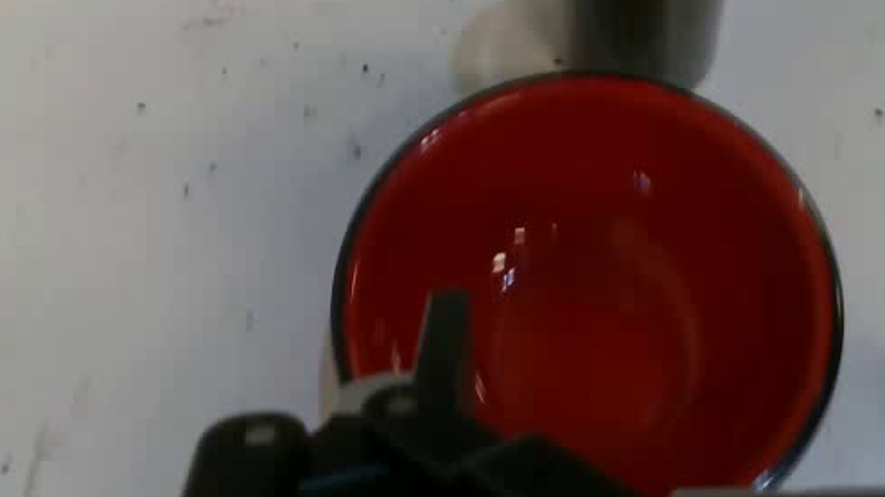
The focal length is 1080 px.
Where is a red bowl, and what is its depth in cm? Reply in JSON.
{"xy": [638, 252], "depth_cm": 39.7}
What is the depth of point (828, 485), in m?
0.357
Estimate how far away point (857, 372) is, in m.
0.374
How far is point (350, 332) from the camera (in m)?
0.336
